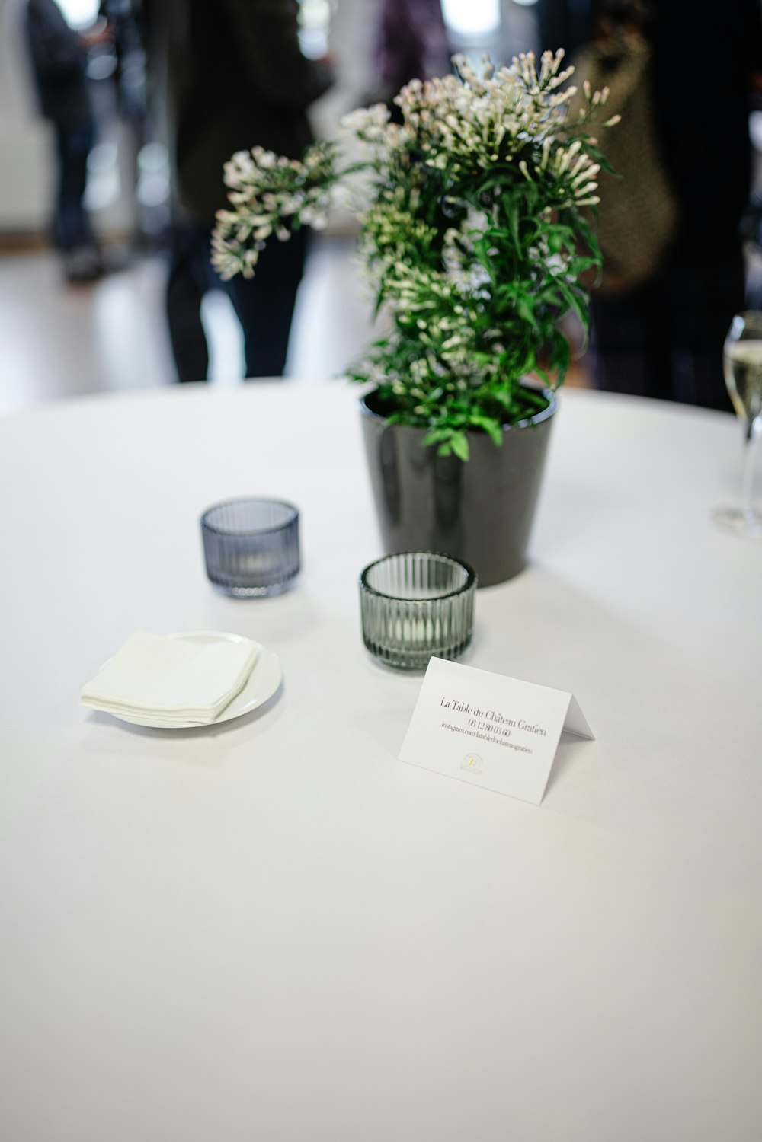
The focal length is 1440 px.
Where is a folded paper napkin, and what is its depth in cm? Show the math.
Pixel: (171, 678)
Edges: (82, 690), (251, 667)
Apparent size = sqrt((251 - 82)^2 + (690 - 667)^2) = 171 px
Real size: about 10.8 cm
Depth = focal length * real size / apparent size = 1440 * 10.8 / 171 = 90.9 cm
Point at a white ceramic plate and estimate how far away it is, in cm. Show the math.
Pixel: (244, 697)
Edges: (121, 721), (279, 661)
Apparent size = sqrt((279 - 121)^2 + (721 - 661)^2) = 169 px
Real size: about 10.8 cm
Depth = focal length * real size / apparent size = 1440 * 10.8 / 169 = 92.0 cm
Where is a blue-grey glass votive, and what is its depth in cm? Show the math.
Pixel: (417, 607)
Edges: (366, 644), (472, 569)
Apparent size = sqrt((472 - 366)^2 + (644 - 569)^2) = 130 px
Real size: about 8.5 cm
Depth = focal length * real size / apparent size = 1440 * 8.5 / 130 = 94.2 cm
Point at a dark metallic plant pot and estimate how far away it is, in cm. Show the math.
Pixel: (458, 491)
Edges: (369, 468), (533, 509)
Apparent size = sqrt((533 - 369)^2 + (509 - 468)^2) = 169 px
Real size: about 12.2 cm
Depth = focal length * real size / apparent size = 1440 * 12.2 / 169 = 104.0 cm
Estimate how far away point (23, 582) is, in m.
1.093
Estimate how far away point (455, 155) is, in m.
0.960
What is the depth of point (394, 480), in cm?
104.5
